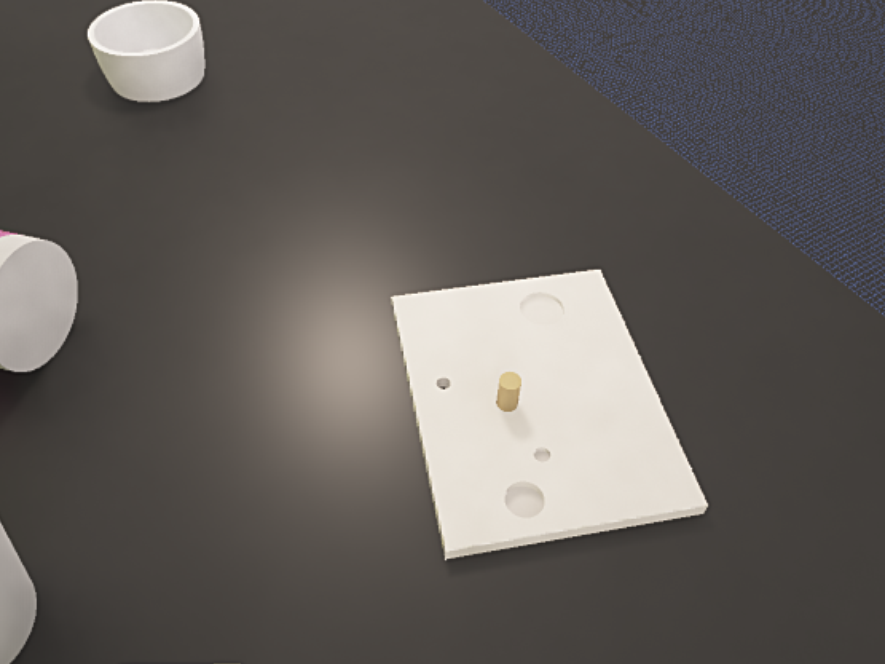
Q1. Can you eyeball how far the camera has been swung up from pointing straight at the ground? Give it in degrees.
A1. 40

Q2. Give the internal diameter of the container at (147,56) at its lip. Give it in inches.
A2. 3

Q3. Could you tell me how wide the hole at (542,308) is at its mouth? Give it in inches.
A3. 1

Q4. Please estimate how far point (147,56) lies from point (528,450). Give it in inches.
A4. 15

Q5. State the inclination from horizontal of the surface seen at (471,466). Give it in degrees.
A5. 0

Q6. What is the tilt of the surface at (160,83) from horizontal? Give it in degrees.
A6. 82

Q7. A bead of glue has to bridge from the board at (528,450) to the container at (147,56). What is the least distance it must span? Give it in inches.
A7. 10

